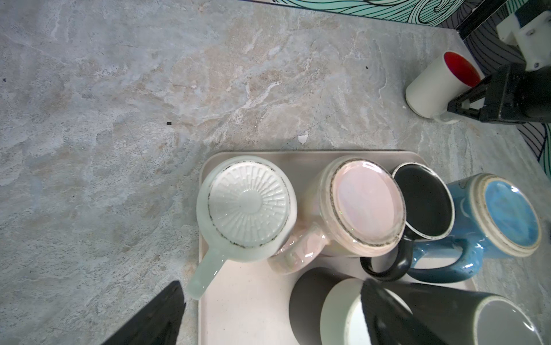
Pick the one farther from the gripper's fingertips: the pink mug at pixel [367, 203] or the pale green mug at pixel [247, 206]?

The pink mug

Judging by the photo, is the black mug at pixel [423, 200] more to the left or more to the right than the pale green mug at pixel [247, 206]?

Right

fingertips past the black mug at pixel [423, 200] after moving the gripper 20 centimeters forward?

Yep

